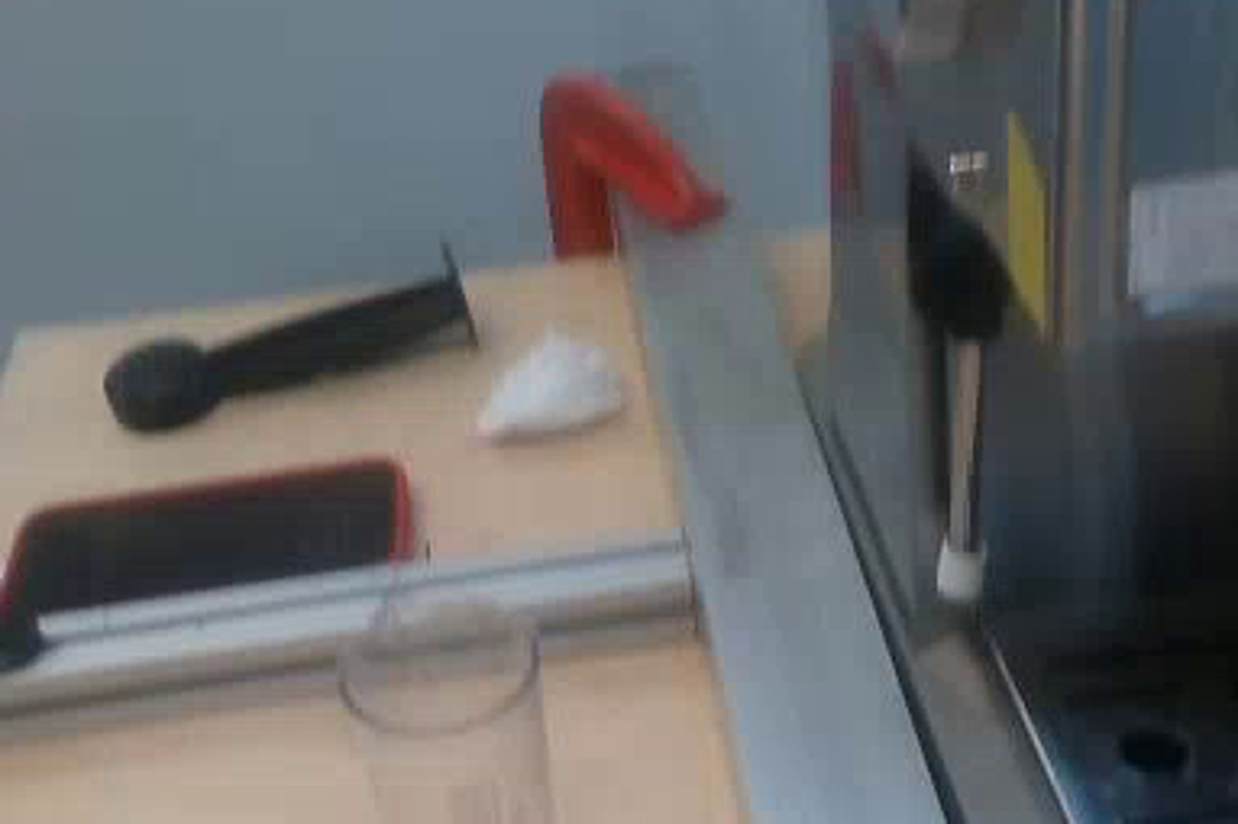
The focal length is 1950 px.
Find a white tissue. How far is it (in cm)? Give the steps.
Location: (560, 386)
Endpoints: (514, 435), (602, 354)
Size in the image = √((602 - 514)² + (435 - 354)²) = 120 px
Actual size ≈ 4.8 cm
Distance from the camera = focal length × actual size / size in the image = 1950 × 4.8 / 120 = 78.0 cm
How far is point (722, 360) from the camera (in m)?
0.722
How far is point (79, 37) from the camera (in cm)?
115.1
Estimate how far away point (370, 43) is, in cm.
116.3
